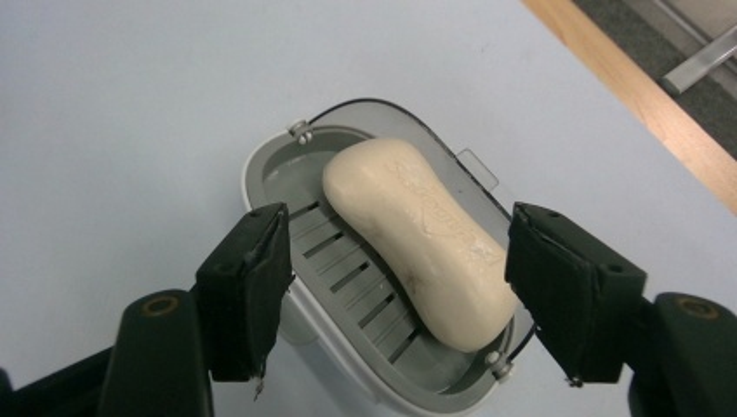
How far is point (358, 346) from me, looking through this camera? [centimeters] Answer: That's 13.1 centimeters.
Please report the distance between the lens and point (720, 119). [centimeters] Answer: About 101.9 centimeters from the camera.
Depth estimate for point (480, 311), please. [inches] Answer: I'd estimate 5.2 inches.
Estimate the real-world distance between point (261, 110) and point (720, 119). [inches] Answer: roughly 51.8 inches
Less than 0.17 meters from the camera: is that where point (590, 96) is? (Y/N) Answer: N.
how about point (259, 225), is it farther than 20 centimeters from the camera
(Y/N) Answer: N.
